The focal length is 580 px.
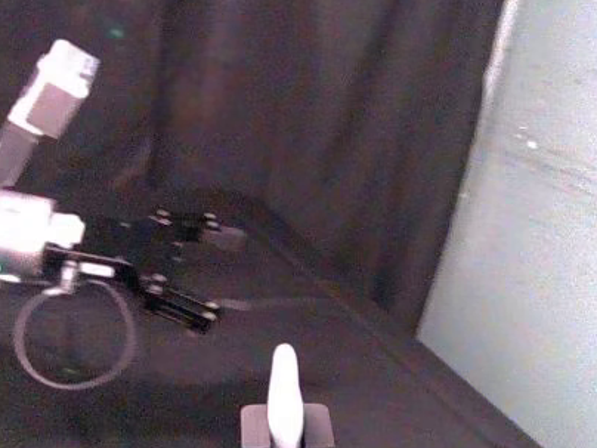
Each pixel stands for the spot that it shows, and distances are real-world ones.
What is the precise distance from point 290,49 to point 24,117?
60.7 centimetres

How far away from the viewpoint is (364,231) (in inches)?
39.45

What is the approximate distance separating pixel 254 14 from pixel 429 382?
1.866ft

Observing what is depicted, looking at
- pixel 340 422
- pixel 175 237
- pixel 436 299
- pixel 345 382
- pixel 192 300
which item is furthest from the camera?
pixel 436 299

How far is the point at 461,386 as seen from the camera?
56.8 cm

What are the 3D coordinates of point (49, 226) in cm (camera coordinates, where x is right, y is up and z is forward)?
(-18.0, -0.2, 40.7)

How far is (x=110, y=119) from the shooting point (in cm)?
83.8

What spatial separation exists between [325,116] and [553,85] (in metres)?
0.326

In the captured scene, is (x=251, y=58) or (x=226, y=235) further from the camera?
(x=251, y=58)

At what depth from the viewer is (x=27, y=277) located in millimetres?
411

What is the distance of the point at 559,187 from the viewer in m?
0.837

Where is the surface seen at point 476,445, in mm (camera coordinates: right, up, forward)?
(144, -181, 494)

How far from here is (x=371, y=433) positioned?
48.3 cm

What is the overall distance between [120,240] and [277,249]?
37.3cm

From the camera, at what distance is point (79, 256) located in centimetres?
40.6

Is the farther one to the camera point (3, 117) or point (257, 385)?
point (3, 117)

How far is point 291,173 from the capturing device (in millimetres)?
963

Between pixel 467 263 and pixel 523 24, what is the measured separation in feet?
1.234

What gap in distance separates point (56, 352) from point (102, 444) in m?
0.112

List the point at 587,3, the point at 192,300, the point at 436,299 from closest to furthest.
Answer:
1. the point at 192,300
2. the point at 587,3
3. the point at 436,299

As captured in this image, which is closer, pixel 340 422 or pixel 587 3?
pixel 340 422

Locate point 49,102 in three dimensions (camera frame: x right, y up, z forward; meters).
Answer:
(-0.143, 0.070, 0.320)

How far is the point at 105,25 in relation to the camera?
77.6 centimetres
